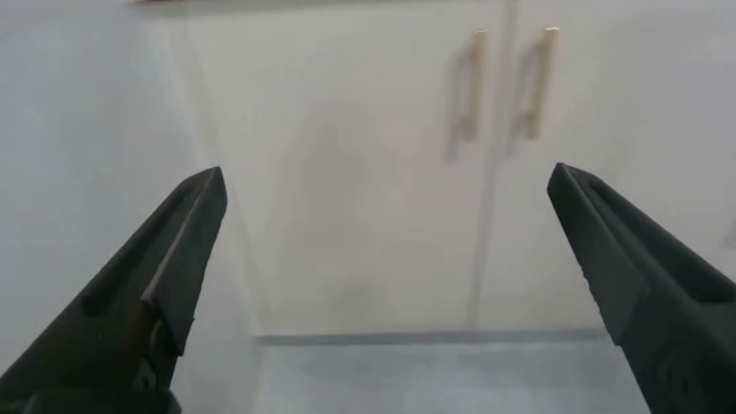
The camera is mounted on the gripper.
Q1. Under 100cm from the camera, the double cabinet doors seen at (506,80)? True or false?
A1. true

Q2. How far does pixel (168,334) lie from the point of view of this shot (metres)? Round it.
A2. around 0.09m

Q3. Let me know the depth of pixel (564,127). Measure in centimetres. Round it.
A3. around 61cm

